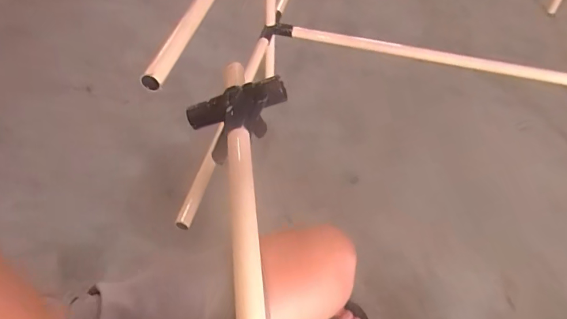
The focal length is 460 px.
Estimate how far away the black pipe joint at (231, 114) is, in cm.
57.8
